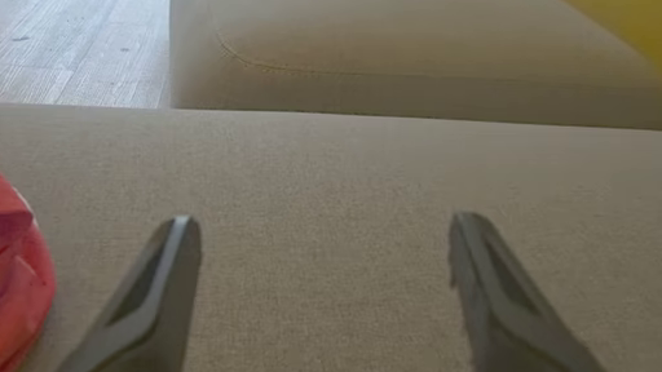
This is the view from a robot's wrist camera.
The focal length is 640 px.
Question: Pick the farther one: pixel (635,366) or pixel (373,225).
Answer: In this photo, of pixel (635,366) and pixel (373,225), the more distant one is pixel (373,225).

Question: What depth would a depth sensor at the camera report for pixel (106,172)?
Answer: In this image, the depth of pixel (106,172) is roughly 34.7 centimetres.

Question: I want to know how far pixel (651,67) is from the camera.
Answer: The z-distance from the camera to pixel (651,67) is 74.8 centimetres.

Question: Of pixel (494,144) and pixel (482,57), which lies nearer to the camera?
Answer: Of the two, pixel (494,144) and pixel (482,57), the one nearest the camera is pixel (494,144).

Question: Depth to pixel (312,324), please.
Answer: The distance between the camera and pixel (312,324) comes out to 26.8 centimetres.

